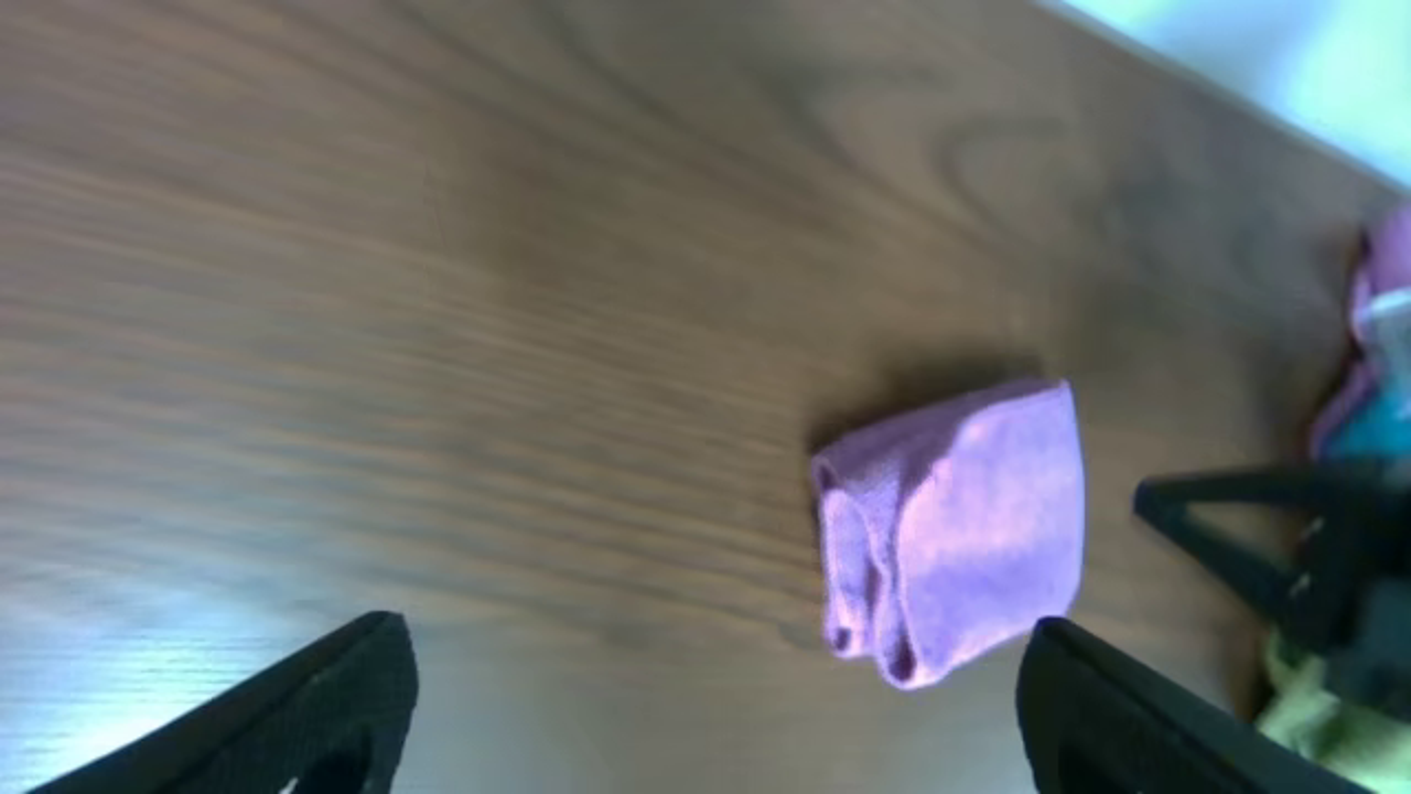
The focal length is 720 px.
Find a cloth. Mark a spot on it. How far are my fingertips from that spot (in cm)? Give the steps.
Where the fingertips would meet: pixel (704, 652), depth ≈ 9.5 cm
Cloth: pixel (949, 486), depth ≈ 29.6 cm
Ahead = object depth - fingertip depth = 29.6 - 9.5 = 20.1 cm
Right of the fingertips ≈ 9.9 cm
Down from the fingertips ≈ 0.2 cm
Distance = sqrt(ahead^2 + right^2 + down^2) = sqrt(20.1^2 + 9.9^2 + 0.2^2) = 22.4 cm
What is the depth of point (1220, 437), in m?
0.45
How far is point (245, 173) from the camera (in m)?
0.23
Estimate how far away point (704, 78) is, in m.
0.30
